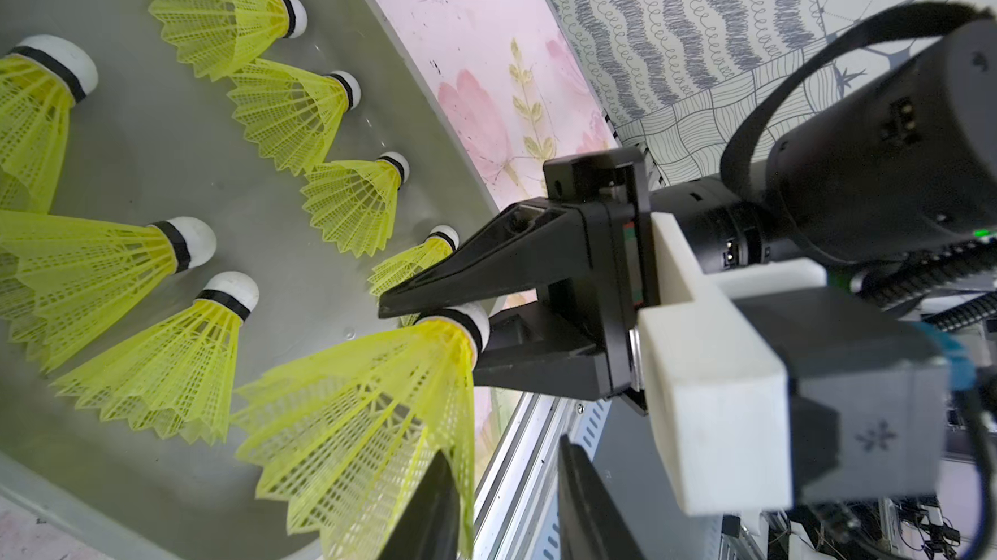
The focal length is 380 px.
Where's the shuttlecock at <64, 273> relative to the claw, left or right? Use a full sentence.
Relative to my fingers, the shuttlecock at <64, 273> is on my left.
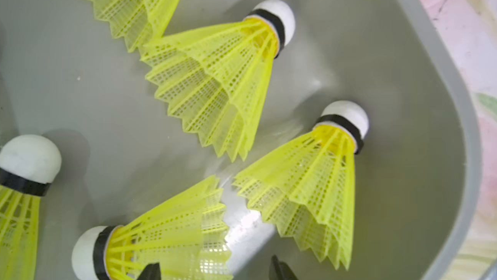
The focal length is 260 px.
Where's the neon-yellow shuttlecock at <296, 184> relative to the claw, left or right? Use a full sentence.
Relative to my fingers, the neon-yellow shuttlecock at <296, 184> is on my right.
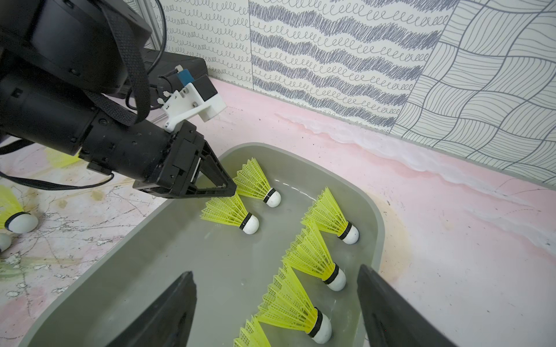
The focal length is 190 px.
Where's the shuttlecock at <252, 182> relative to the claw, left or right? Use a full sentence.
Relative to my fingers, the shuttlecock at <252, 182> is on my left.
